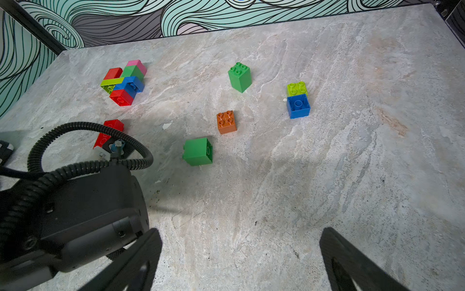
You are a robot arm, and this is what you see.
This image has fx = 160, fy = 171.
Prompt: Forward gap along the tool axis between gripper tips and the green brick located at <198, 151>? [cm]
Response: Approximately 17.1 centimetres

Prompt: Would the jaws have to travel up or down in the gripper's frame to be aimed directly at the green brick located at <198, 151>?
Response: Down

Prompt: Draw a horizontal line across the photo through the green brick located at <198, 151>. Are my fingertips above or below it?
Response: Below

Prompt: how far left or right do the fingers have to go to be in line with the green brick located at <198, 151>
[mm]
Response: 65 millimetres to the left

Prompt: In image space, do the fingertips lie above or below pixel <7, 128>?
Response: Below

